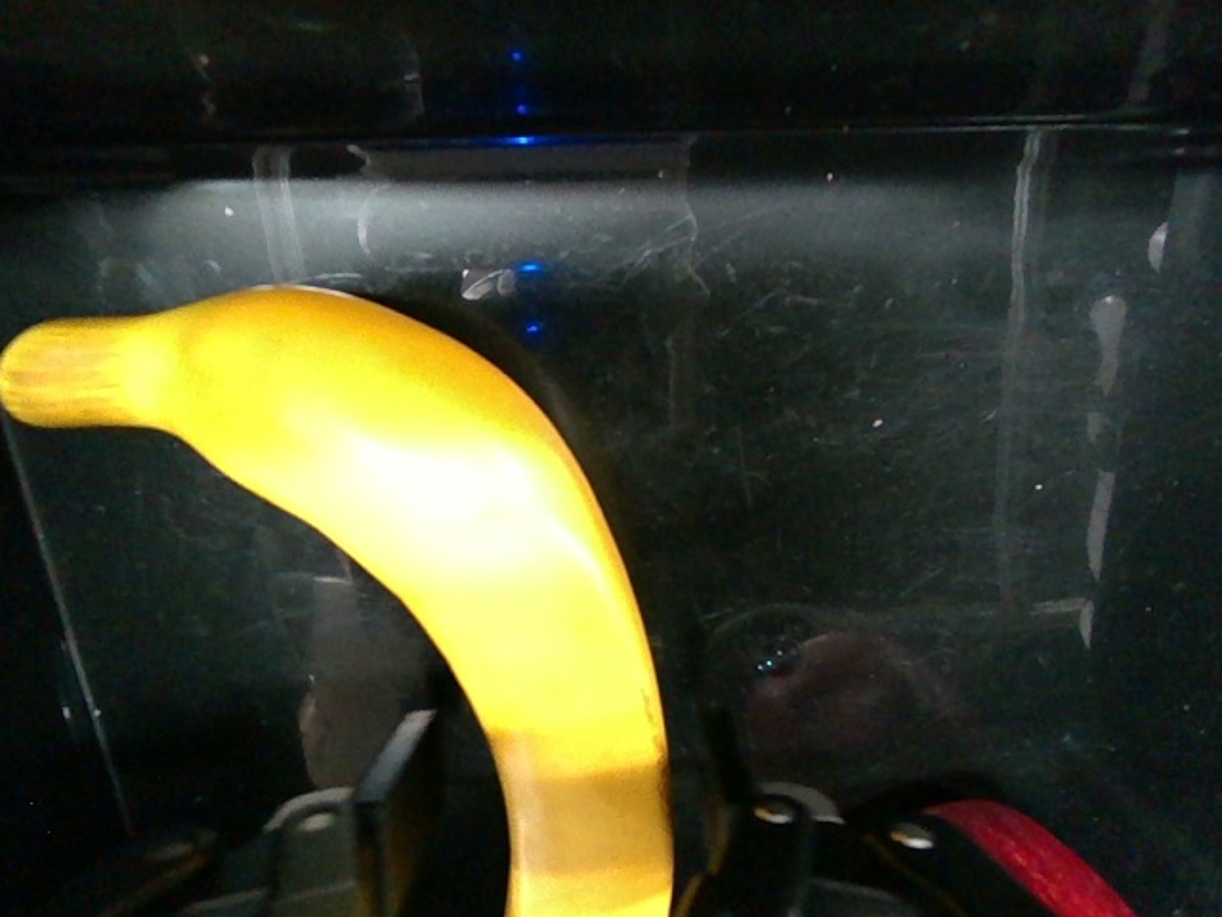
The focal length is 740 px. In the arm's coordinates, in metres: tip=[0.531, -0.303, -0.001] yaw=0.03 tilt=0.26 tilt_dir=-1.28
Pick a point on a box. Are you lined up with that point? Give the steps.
Box: pixel (896, 421)
Going straight down, the gripper lands at: (570, 746)
Gap right in the picture ≈ 0.070 m
Gap up in the picture ≈ 0.070 m
Picture right, in the arm's axes = (cos(yaw), sin(yaw)) = (cos(0.03), sin(0.03)) = (1.000, 0.030)
Picture up, in the arm's axes = (-sin(yaw), cos(yaw)) = (-0.030, 1.000)
Move = gap right * picture right + gap up * picture up = 0.070 * (1.000, 0.030) + 0.070 * (-0.030, 1.000) = (0.068, 0.072) m
Goal = tip + move = (0.531, -0.303) + (0.068, 0.072) = (0.599, -0.231) m
Distance to move = sqrt(0.068^2 + 0.072^2) = 0.099 m
Lined up (within 0.02 m)? 0.099 >= 0.02, so no
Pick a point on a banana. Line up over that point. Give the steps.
Banana: pixel (457, 575)
Going straight down, the gripper lands at: (570, 746)
Gap right in the picture ≈ -0.015 m
Gap up in the picture ≈ 0.058 m
Picture right, in the arm's axes = (cos(yaw), sin(yaw)) = (cos(0.03), sin(0.03)) = (1.000, 0.030)
Picture up, in the arm's axes = (-sin(yaw), cos(yaw)) = (-0.030, 1.000)
Move = gap right * picture right + gap up * picture up = -0.015 * (1.000, 0.030) + 0.058 * (-0.030, 1.000) = (-0.017, 0.058) m
Goal = tip + move = (0.531, -0.303) + (-0.017, 0.058) = (0.514, -0.245) m
Distance to move = sqrt((-0.017)^2 + 0.058^2) = 0.060 m
Already lined up (within 0.02 m)? 0.060 >= 0.02, so no
